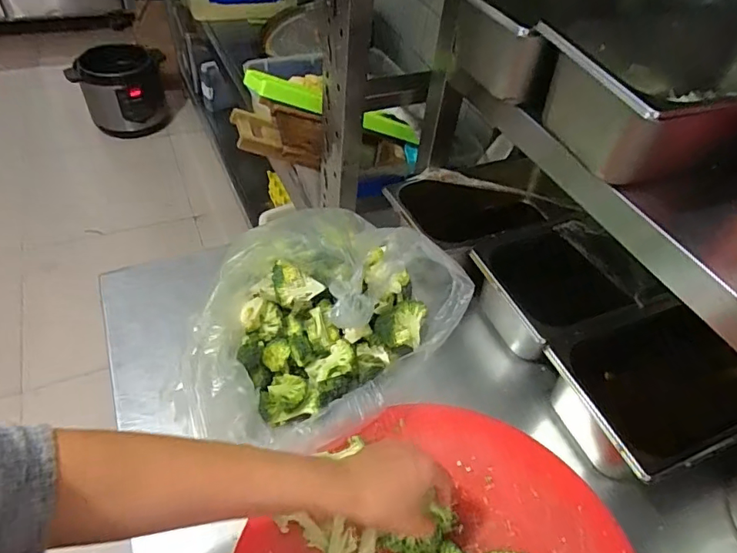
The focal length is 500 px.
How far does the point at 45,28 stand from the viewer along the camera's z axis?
218.0 centimetres

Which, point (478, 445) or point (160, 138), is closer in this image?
point (478, 445)

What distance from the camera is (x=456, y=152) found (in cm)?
97.5

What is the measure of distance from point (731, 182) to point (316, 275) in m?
0.463

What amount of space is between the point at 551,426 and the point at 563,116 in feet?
1.229

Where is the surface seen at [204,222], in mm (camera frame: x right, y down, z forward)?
(-585, -194, 1765)

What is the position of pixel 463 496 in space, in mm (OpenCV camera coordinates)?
(102, 237, 534)

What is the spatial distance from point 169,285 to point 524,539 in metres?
0.553

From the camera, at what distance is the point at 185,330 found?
66.3cm

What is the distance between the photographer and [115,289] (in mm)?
704

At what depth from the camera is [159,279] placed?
2.348 feet

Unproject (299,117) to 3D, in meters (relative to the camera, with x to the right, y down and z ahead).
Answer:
(-0.117, -0.272, 0.846)

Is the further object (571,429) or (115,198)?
(115,198)

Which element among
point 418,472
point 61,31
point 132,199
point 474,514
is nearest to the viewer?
point 418,472

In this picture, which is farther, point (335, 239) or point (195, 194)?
point (195, 194)

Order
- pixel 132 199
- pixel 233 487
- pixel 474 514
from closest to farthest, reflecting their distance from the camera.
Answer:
pixel 233 487, pixel 474 514, pixel 132 199

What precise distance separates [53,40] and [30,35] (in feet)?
0.352

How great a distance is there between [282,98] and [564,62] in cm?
48.4

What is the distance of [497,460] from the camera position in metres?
0.559

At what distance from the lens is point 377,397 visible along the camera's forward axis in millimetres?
556

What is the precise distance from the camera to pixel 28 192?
1833 millimetres

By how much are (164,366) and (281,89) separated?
0.473m

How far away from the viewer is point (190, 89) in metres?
1.911
